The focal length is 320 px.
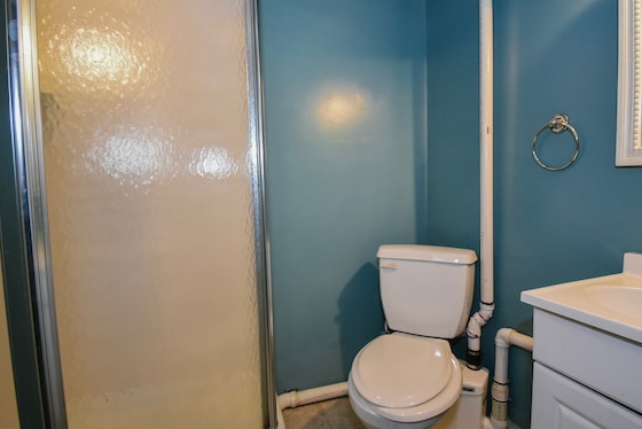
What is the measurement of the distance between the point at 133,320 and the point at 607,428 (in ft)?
3.91

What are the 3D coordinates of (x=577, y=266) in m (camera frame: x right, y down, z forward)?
(0.89, 0.18, 1.05)

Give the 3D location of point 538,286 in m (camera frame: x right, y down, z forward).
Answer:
(0.85, 0.28, 1.19)

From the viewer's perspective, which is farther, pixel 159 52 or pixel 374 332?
pixel 374 332

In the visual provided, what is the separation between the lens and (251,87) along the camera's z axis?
1.15 m

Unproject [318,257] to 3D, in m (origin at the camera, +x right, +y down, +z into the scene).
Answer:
(-0.01, 0.22, 1.65)

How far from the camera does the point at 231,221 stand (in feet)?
3.66

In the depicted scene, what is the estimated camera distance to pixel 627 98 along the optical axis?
0.86 m

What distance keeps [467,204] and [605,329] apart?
928mm

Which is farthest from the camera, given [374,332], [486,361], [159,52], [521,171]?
[374,332]

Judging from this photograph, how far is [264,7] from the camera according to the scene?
148 cm

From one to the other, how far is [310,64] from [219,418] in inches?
60.3

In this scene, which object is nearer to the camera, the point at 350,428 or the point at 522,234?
the point at 522,234

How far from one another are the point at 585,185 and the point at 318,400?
1.53 meters

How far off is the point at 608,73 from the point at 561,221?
49 centimetres

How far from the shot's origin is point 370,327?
1.77 meters

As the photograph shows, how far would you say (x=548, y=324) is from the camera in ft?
2.45

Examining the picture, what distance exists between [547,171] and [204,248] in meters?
1.25

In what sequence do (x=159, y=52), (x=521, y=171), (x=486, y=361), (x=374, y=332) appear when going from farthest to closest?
(x=374, y=332)
(x=486, y=361)
(x=521, y=171)
(x=159, y=52)

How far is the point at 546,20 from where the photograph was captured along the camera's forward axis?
1090 mm

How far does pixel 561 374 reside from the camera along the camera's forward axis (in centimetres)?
73

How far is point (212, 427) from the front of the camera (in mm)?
1066

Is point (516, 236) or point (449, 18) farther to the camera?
point (449, 18)
